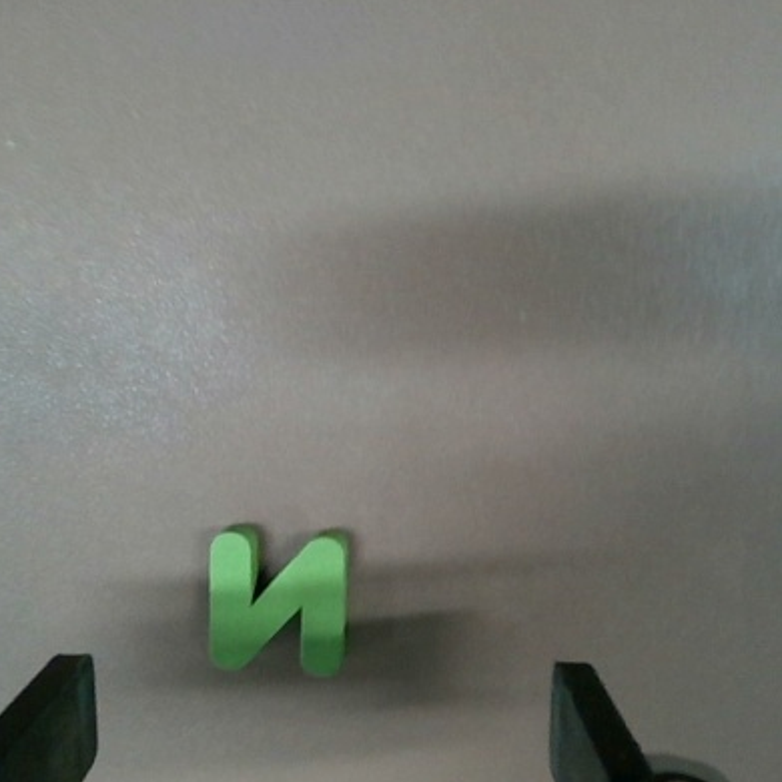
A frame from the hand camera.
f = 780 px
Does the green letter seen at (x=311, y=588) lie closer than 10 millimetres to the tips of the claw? no
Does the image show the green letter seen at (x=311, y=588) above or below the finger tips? above
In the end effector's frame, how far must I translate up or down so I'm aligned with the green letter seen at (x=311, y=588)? up 22 millimetres
